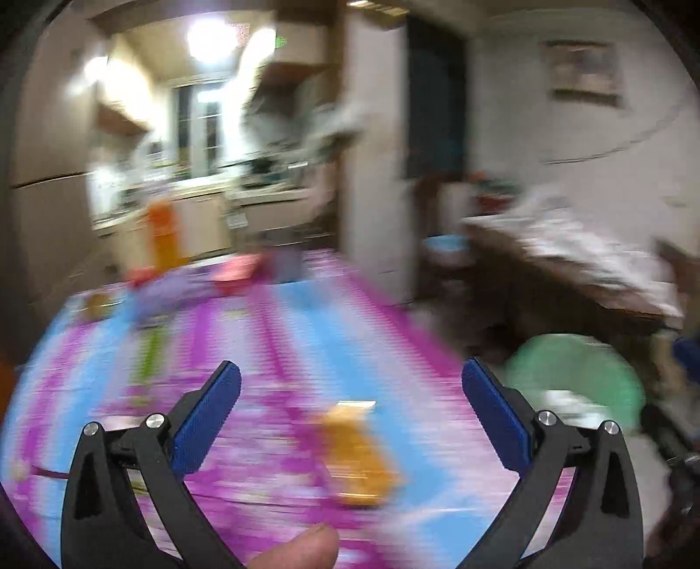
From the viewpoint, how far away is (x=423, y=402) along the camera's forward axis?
282 mm

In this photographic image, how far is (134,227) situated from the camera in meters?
1.42

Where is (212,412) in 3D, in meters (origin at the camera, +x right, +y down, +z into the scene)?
(-0.050, 0.044, 0.079)

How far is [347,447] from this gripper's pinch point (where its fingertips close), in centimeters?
14.6

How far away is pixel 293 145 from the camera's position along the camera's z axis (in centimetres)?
198.5

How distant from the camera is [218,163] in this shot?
2.86 meters

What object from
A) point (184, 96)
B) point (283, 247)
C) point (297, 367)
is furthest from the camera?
point (184, 96)

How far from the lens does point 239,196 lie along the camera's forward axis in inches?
60.01

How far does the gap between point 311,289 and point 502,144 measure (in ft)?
6.95

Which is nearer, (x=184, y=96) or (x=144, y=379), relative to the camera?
(x=144, y=379)

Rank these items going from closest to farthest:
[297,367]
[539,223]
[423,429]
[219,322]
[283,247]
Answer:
[423,429]
[297,367]
[219,322]
[283,247]
[539,223]

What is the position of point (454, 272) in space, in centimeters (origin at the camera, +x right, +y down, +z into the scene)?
(58.2, -9.7, 144.2)

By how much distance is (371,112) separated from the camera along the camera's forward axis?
1.29 meters

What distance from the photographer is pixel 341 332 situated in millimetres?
405

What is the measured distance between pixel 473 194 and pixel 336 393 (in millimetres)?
2043

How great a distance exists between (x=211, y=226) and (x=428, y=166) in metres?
2.27

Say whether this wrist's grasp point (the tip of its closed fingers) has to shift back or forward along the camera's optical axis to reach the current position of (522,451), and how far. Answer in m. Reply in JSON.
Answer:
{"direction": "back", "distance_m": 0.076}

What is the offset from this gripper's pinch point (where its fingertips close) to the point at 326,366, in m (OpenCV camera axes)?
(-0.033, 0.065, 0.206)

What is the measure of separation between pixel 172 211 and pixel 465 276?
1.36m

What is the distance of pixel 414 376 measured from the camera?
0.32 metres

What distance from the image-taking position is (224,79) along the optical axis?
7.662 ft

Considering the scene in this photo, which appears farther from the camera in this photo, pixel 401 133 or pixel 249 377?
pixel 401 133

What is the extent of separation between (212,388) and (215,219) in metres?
3.00

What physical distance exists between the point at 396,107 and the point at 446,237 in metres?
0.90

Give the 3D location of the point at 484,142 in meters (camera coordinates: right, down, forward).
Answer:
(1.104, -1.222, 1.794)

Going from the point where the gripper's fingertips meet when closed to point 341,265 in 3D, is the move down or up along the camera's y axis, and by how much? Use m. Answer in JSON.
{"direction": "up", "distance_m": 0.091}
